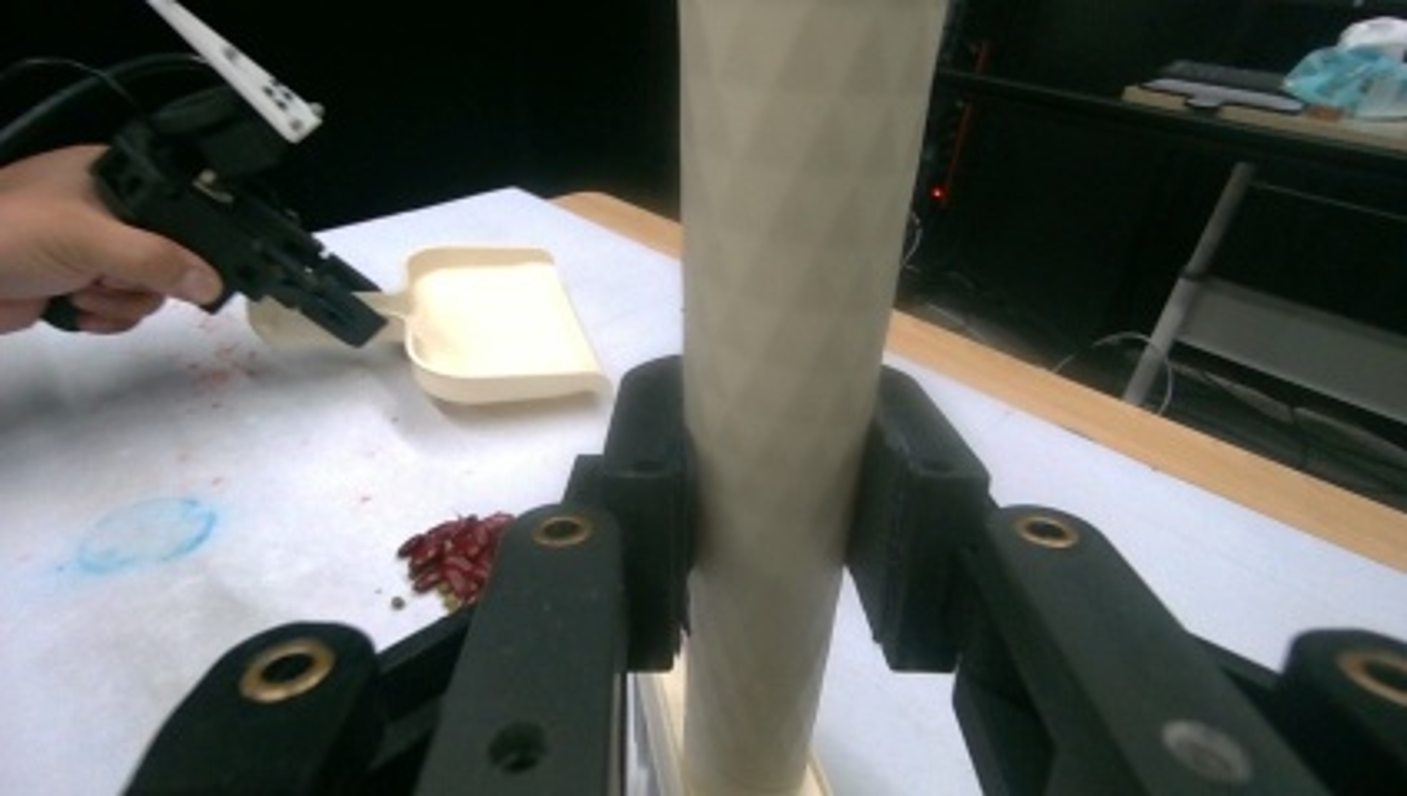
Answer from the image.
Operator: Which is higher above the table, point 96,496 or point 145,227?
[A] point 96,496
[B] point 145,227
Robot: [B]
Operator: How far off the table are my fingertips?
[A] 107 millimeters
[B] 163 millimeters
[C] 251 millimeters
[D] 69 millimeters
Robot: [B]
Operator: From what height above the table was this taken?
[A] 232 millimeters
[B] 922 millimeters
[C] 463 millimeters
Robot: [A]
